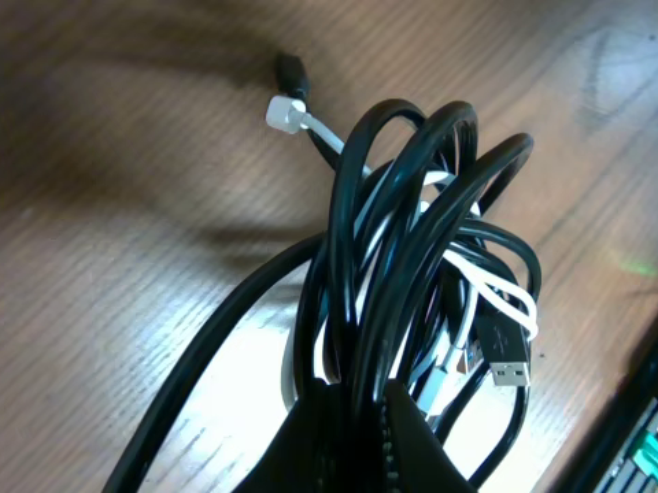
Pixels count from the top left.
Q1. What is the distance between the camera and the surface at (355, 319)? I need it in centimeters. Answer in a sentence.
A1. The surface at (355, 319) is at a depth of 8.7 cm.

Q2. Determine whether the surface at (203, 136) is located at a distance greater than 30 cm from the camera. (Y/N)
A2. N

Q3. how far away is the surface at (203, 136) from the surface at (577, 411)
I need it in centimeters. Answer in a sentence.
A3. In the real scene, the surface at (577, 411) and the surface at (203, 136) are separated by 28.6 cm, point to point.

